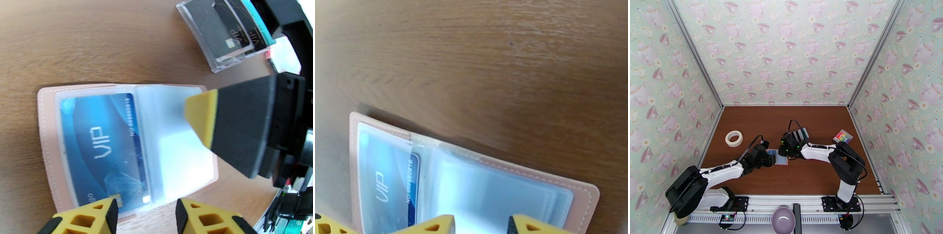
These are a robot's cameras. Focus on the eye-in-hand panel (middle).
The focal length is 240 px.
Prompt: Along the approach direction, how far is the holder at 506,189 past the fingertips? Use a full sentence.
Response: Measured along the approach axis, the fingertips are short of the holder at 506,189 by 18 millimeters.

